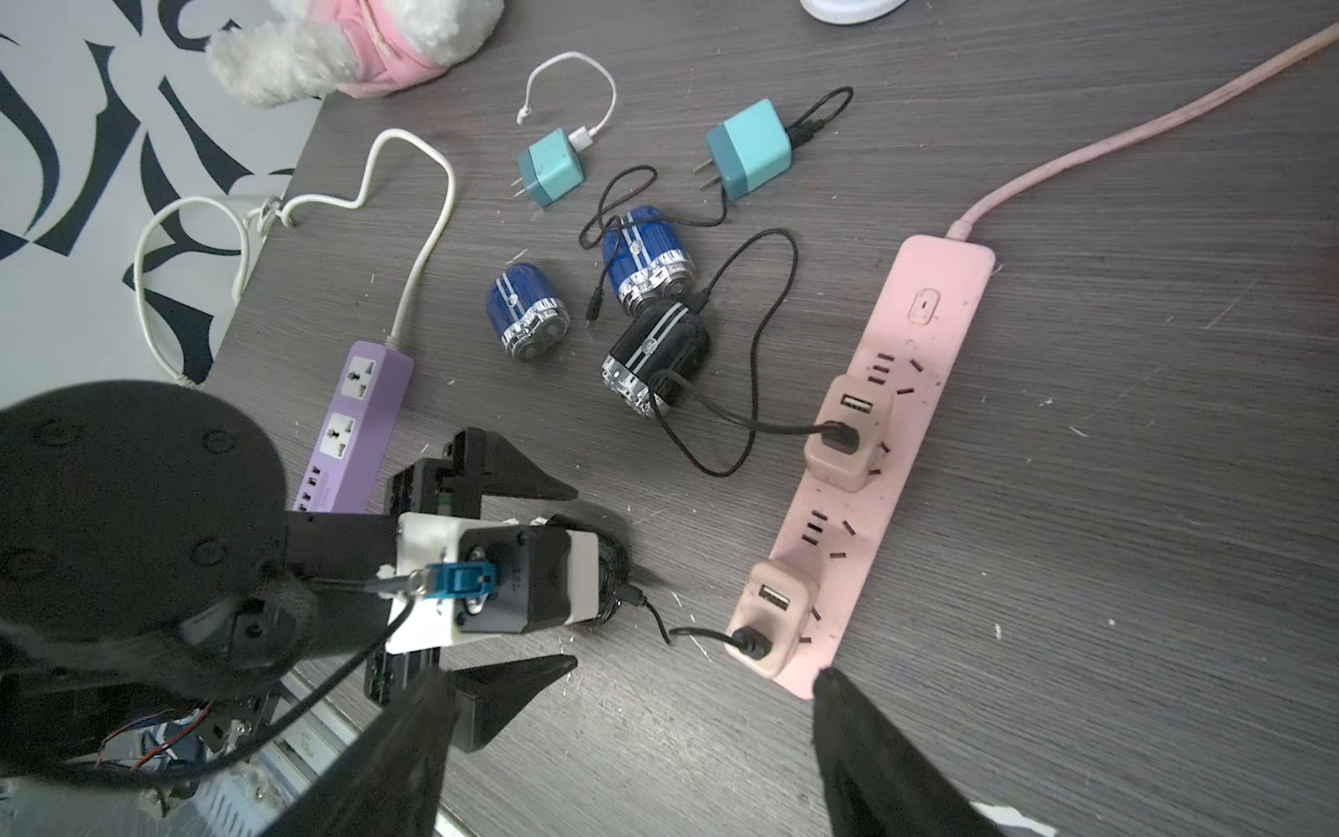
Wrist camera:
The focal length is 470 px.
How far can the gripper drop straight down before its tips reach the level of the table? 18.9 centimetres.
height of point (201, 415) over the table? 22.2 centimetres.
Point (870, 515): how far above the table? 3.0 centimetres.
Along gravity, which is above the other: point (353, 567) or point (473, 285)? Point (353, 567).
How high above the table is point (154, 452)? 22.9 centimetres.
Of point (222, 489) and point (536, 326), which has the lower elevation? Point (536, 326).
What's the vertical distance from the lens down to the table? 28.6 centimetres.
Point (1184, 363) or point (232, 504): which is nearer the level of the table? Point (1184, 363).
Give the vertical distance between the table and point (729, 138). 3.2 centimetres.
